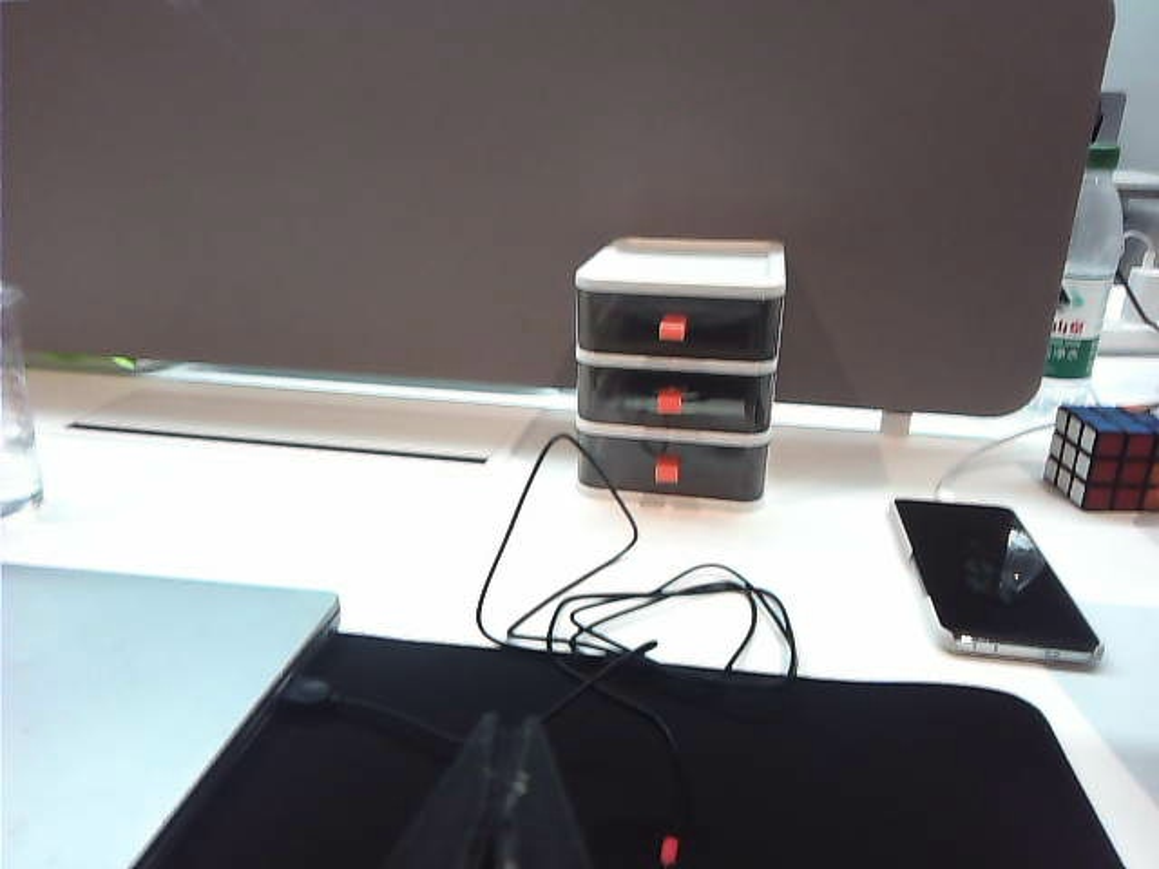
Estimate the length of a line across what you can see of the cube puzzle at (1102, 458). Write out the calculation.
Real size ≈ 7.2 cm
Opposite edges: (1100, 510), (1104, 407)
Size in the image = √((1104 - 1100)² + (510 - 407)²) = 103 px
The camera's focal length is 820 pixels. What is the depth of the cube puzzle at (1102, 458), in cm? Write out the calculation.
Depth = focal length · real size / size in the image = 820 · 7.2 / 103 = 57.3 cm
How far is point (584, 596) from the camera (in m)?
0.462
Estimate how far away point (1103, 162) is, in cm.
69.5
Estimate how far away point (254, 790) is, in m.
0.323
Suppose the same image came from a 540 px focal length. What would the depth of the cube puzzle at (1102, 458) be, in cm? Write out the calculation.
Depth = focal length · real size / size in the image = 540 · 7.2 / 103 = 37.7 cm
